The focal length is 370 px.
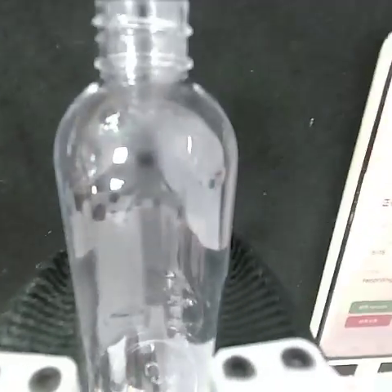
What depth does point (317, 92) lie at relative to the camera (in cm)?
14.6

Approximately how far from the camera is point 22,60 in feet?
0.42

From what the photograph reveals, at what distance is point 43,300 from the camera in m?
0.10

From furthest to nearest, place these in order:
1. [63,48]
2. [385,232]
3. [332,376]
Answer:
[385,232]
[63,48]
[332,376]

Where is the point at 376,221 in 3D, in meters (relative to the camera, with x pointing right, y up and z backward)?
(0.078, -0.011, -0.168)

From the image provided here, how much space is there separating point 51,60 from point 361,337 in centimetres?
19.4

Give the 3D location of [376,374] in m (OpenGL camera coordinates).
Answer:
(0.102, -0.101, -0.216)

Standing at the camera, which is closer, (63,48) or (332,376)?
(332,376)

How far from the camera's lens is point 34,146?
141 millimetres

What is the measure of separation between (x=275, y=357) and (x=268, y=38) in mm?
107

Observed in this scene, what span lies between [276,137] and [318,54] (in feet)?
0.11

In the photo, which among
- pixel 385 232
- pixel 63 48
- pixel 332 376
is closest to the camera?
pixel 332 376

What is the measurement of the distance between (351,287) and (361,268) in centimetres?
1.2

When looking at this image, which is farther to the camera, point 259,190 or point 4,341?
point 259,190

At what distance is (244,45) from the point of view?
0.14 metres

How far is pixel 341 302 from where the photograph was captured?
18.7 centimetres

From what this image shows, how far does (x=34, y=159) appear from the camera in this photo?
0.14 metres

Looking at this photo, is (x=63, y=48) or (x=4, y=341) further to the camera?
(x=63, y=48)

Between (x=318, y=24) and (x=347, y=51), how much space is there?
0.01m

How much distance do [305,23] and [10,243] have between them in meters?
0.15

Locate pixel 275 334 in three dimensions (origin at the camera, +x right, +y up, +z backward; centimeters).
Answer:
(1.9, -3.3, -8.9)

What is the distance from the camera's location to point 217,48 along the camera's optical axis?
134mm

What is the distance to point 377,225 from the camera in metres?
0.17
